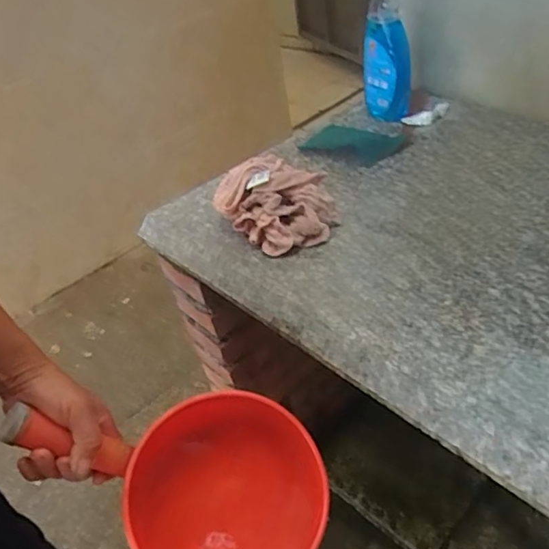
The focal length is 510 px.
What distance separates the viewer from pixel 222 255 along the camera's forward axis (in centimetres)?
60.8

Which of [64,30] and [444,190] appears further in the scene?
[64,30]

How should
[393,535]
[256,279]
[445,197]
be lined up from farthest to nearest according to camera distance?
[393,535], [445,197], [256,279]

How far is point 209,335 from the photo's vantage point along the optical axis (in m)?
0.759

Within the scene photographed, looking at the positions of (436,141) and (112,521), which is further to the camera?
(112,521)

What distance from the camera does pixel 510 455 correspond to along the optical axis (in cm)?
37.3

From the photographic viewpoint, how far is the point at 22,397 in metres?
0.431

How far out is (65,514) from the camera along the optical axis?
1.062 meters

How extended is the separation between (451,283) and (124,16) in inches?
54.17

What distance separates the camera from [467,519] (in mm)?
935

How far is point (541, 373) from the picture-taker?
0.420 metres

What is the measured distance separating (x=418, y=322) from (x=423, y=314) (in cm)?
1.1

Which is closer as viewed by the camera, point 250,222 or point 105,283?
point 250,222

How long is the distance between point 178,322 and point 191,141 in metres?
0.634

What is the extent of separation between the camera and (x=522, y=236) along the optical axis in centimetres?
56.3

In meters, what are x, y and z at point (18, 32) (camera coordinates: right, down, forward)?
(-0.681, -0.643, 1.427)

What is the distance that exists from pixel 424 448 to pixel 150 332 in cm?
81.3

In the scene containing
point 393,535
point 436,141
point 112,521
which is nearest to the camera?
point 436,141

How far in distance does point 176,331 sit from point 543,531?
38.79 inches

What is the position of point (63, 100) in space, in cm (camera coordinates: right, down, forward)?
(-60.8, -50.0, 153.3)

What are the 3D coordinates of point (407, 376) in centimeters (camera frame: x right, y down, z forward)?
(11.5, 8.9, 43.7)

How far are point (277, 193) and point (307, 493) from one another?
32.4 centimetres

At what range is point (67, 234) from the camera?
159.7 centimetres
